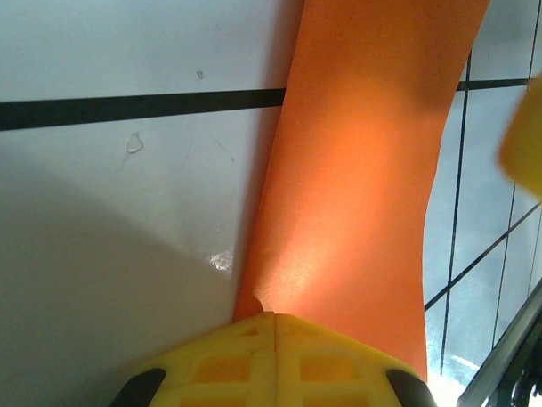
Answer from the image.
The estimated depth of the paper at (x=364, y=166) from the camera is 107 mm.
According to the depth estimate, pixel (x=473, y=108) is 166 mm from the camera.
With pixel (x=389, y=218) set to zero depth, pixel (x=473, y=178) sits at 58 mm.
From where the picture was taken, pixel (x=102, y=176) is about 60 mm away.
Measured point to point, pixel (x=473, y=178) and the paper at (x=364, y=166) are 108 mm apart.
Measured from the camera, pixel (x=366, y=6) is 97 mm away.
